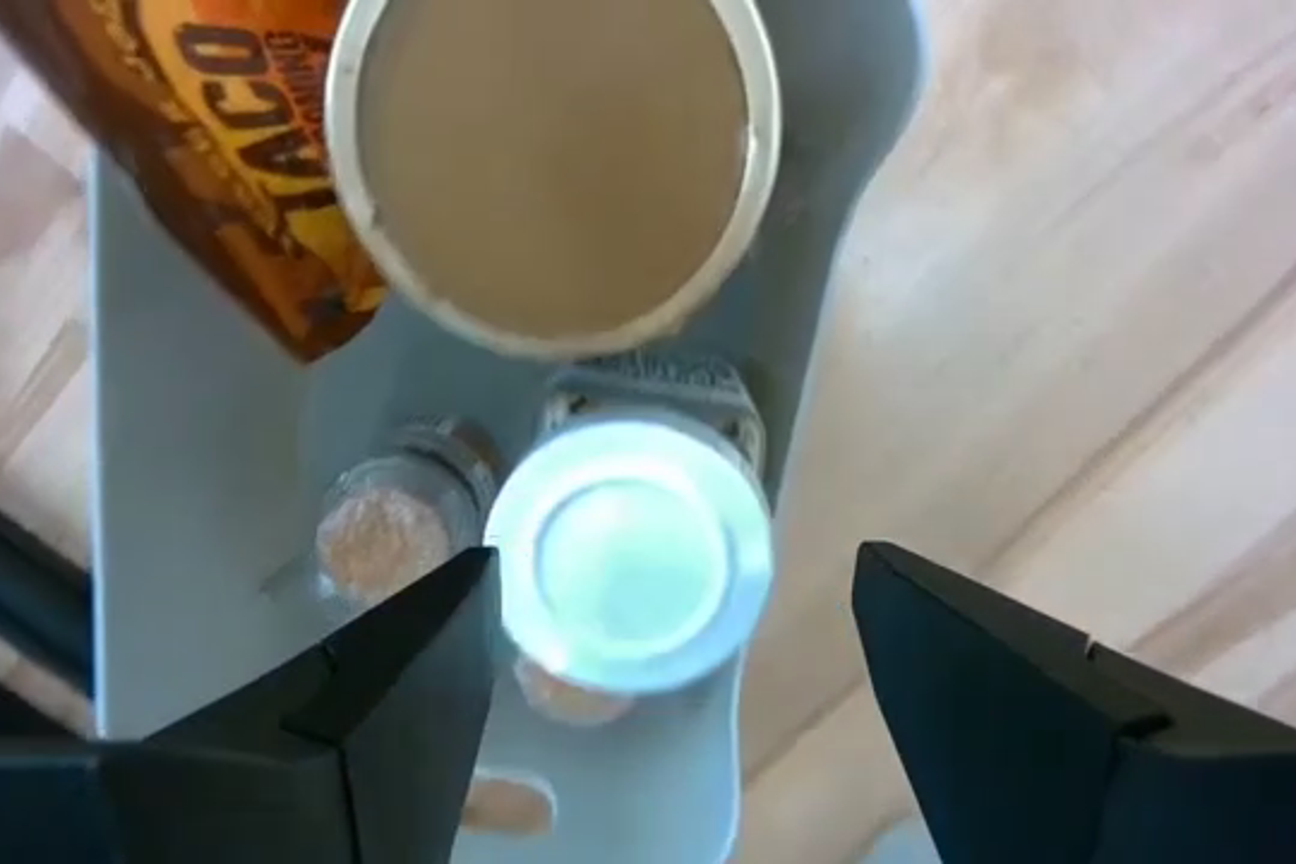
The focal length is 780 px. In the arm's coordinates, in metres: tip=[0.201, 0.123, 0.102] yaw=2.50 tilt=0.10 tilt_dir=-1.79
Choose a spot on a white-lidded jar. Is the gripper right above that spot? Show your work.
White-lidded jar: at (625, 558)
Going straight down, the gripper lands at: (680, 548)
Gap right in the picture ~ -0.009 m
Gap up in the picture ~ -0.002 m
Picture right, in the arm's axes = (cos(yaw), sin(yaw)) = (cos(2.50), sin(2.50)) = (-0.801, 0.598)
Picture up, in the arm's axes = (-sin(yaw), cos(yaw)) = (-0.598, -0.801)
Move = gap right * picture right + gap up * picture up = -0.009 * (-0.801, 0.598) + (-0.002) * (-0.598, -0.801) = (0.008, -0.004) m
Goal = tip + move = (0.201, 0.123) + (0.008, -0.004) = (0.209, 0.119) m
Distance to move = sqrt(0.008**2 + (-0.004)**2) = 0.009 m
Lined up (within 0.02 m)? 0.009 < 0.02, so yes
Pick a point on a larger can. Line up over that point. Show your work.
Larger can: at (553, 157)
Going straight down, the gripper lands at: (680, 548)
Gap right in the picture ~ -0.018 m
Gap up in the picture ~ 0.056 m
Picture right, in the arm's axes = (cos(yaw), sin(yaw)) = (cos(2.50), sin(2.50)) = (-0.801, 0.598)
Picture up, in the arm's axes = (-sin(yaw), cos(yaw)) = (-0.598, -0.801)
Move = gap right * picture right + gap up * picture up = -0.018 * (-0.801, 0.598) + 0.056 * (-0.598, -0.801) = (-0.019, -0.056) m
Goal = tip + move = (0.201, 0.123) + (-0.019, -0.056) = (0.182, 0.067) m
Distance to move = sqrt((-0.019)**2 + (-0.056)**2) = 0.059 m
Lined up before moving (within 0.02 m)? 0.059 >= 0.02, so no
